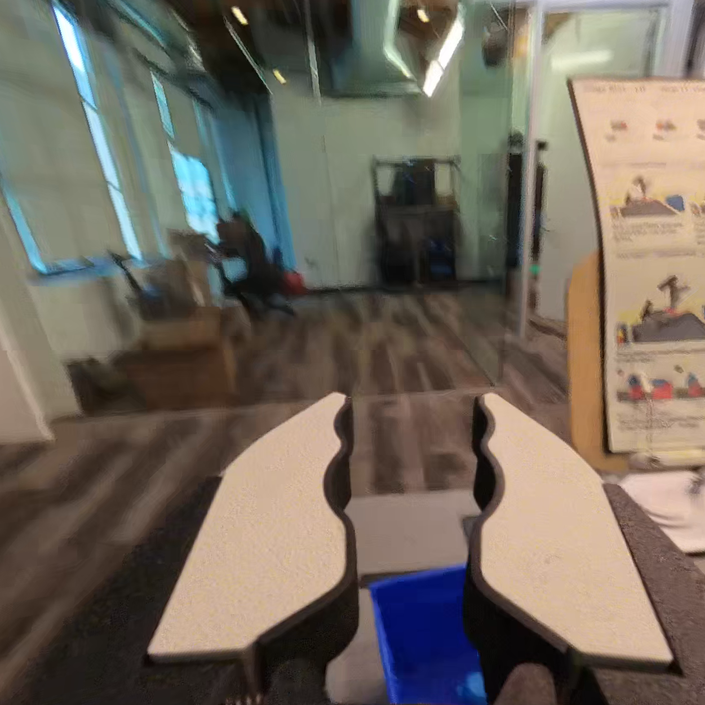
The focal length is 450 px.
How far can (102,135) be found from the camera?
506.9cm

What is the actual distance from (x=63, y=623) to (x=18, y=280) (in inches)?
88.08

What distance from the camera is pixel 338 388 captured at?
327.7cm

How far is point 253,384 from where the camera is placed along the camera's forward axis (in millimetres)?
3590

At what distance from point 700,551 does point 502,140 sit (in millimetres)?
3192

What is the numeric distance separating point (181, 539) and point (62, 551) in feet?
7.073

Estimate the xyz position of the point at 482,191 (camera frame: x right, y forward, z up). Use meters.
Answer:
(1.115, 3.875, 1.265)

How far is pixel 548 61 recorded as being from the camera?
397.2cm

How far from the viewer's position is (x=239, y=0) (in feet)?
15.913

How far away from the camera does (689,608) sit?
0.056 metres

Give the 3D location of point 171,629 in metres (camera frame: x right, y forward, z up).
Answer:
(-0.025, 0.063, -0.040)

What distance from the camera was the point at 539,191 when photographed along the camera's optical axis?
4.570 meters

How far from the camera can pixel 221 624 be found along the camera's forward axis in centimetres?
6.3

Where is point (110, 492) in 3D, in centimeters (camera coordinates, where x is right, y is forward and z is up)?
(-109.5, 221.7, -68.3)

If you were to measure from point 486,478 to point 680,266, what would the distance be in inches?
19.29

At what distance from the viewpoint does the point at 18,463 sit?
2.619 meters
